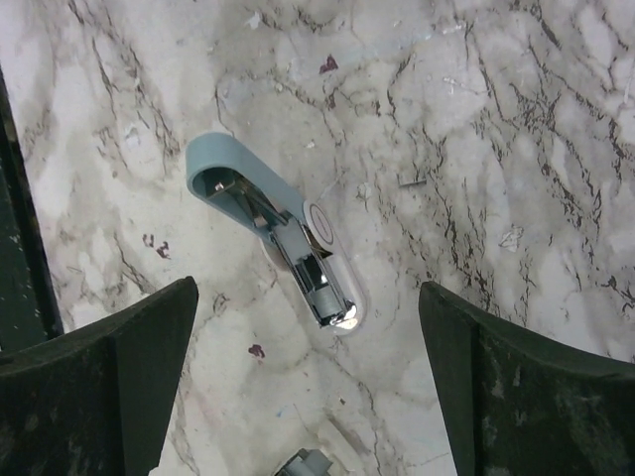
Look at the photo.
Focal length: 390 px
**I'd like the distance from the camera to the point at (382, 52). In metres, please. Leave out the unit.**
0.176

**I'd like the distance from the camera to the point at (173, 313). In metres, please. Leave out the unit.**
0.128

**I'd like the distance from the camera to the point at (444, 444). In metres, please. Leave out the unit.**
0.190

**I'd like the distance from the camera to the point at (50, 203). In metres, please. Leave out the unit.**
0.247

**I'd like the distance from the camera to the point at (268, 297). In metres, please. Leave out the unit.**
0.209

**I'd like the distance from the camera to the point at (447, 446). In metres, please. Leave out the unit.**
0.190

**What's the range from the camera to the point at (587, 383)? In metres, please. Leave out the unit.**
0.055

